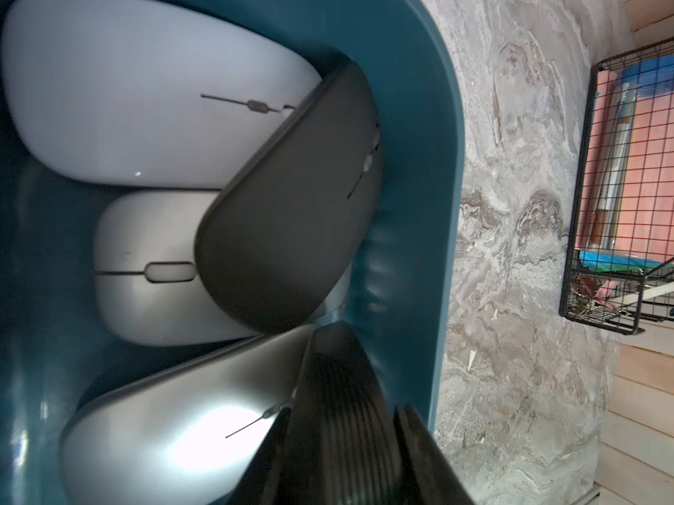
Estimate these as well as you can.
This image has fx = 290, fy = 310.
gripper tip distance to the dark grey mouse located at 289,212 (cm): 6.5
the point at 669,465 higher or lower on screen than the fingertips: lower
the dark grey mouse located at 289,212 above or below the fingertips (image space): above
